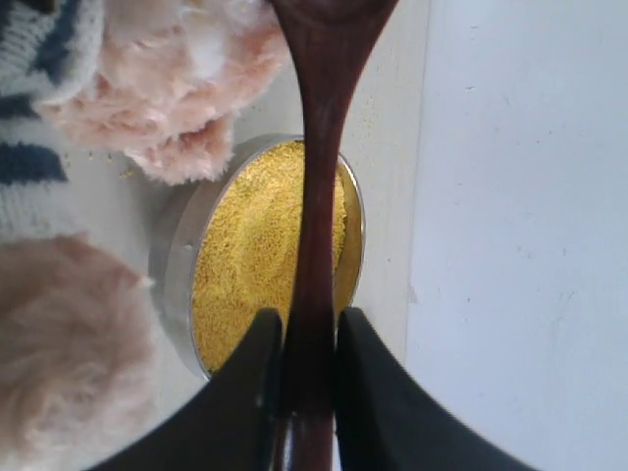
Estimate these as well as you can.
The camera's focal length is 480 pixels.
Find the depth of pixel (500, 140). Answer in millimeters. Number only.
444

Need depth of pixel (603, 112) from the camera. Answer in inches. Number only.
15.3

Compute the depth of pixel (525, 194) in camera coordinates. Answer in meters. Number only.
0.438

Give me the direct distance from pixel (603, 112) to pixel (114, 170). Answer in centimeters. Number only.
36.6

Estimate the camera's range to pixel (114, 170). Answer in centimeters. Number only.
23.6

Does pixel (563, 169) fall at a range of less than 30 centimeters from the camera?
no

